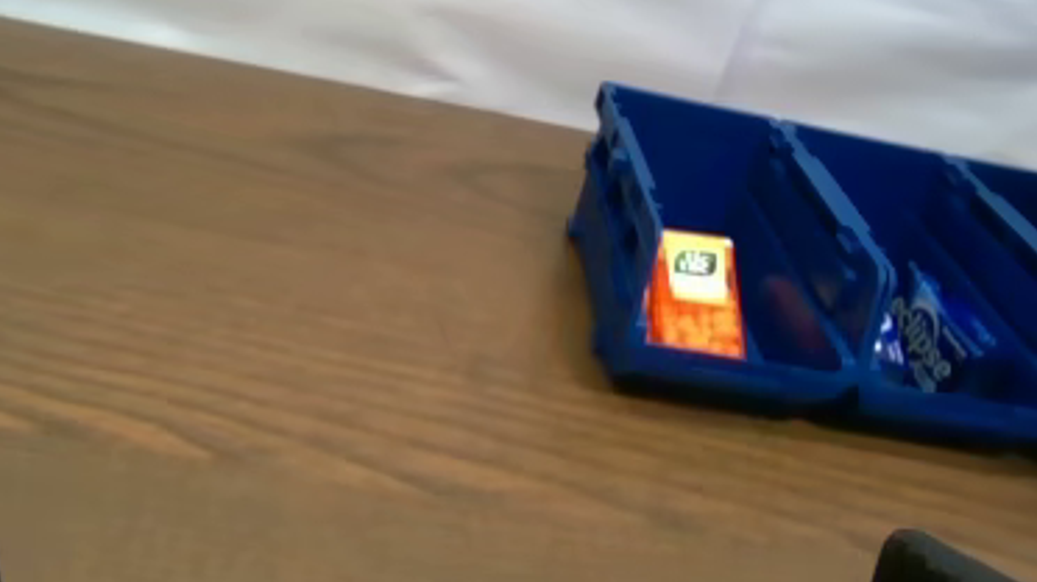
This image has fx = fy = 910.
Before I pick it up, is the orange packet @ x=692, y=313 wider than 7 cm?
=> no
